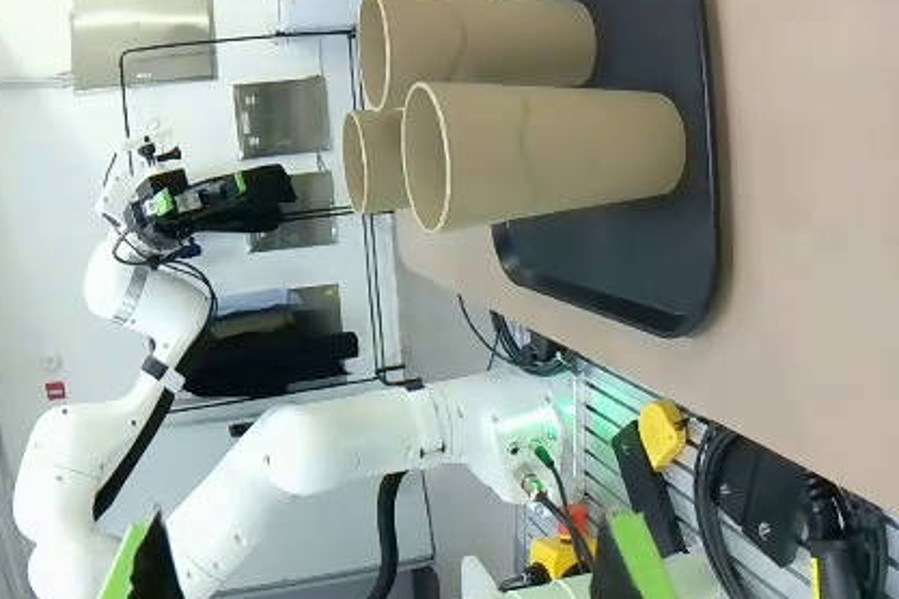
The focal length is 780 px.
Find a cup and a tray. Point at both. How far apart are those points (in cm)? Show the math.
Cup: pixel (419, 33), depth ~ 47.5 cm
Tray: pixel (634, 263), depth ~ 52.0 cm
Difference in the image plane ~ 20.9 cm
Depth difference = 52.0 - 47.5 = 4.5 cm
Total distance = sqrt(difference in the image plane**2 + depth difference**2) = sqrt(20.9**2 + 4.5**2) = 21.4 cm
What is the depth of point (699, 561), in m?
0.699
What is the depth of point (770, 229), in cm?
37.8
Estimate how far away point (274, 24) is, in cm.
410.7
